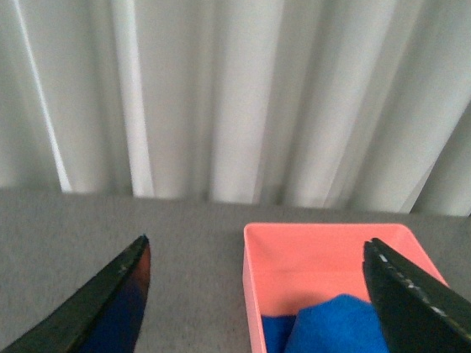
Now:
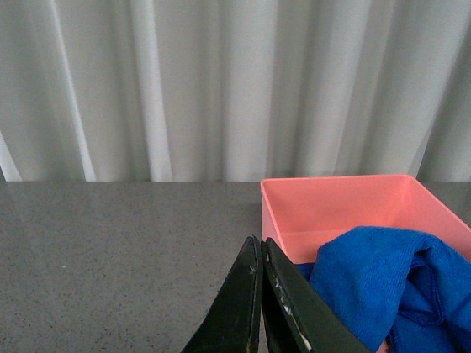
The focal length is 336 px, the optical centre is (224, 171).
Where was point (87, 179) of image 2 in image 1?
[63, 190]
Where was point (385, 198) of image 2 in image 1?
hidden
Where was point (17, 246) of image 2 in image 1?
out of view
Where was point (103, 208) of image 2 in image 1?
[77, 227]
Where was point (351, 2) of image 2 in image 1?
[364, 27]
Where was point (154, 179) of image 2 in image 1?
[135, 193]
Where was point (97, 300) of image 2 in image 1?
hidden
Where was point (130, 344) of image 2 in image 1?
out of view
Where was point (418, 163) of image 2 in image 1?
[416, 195]
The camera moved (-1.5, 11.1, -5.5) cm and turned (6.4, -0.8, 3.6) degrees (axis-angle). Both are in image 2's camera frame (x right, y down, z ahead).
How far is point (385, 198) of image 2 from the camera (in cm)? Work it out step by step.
In image 1: hidden, so can't triangulate
Estimated depth ≈ 54.9 cm
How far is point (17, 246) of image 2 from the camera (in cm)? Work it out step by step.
In image 1: out of view, so can't triangulate
Estimated depth ≈ 53.4 cm
